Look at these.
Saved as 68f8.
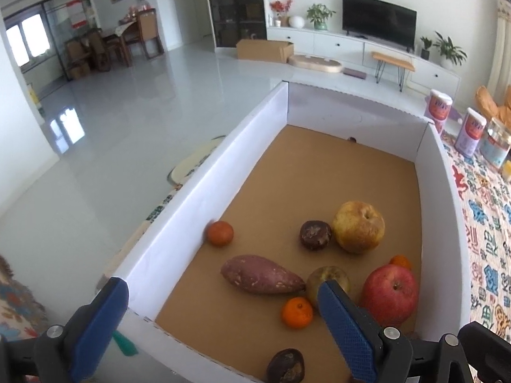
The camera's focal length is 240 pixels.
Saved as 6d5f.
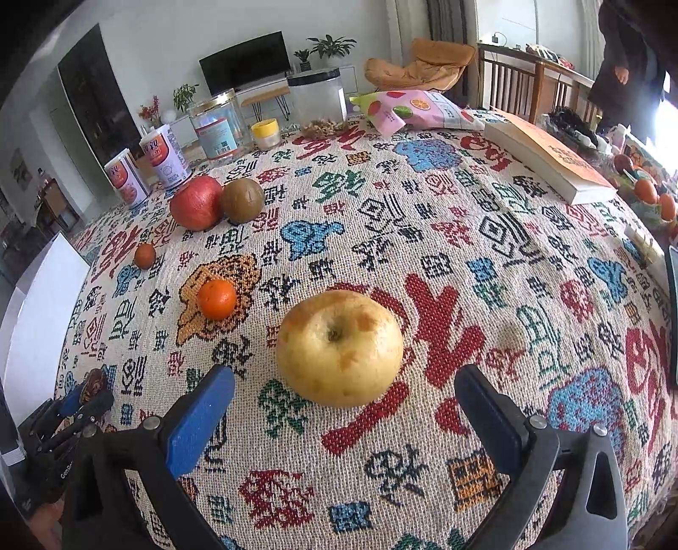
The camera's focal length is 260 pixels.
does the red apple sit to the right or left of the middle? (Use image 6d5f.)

Left.

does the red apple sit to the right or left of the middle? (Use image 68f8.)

Right.

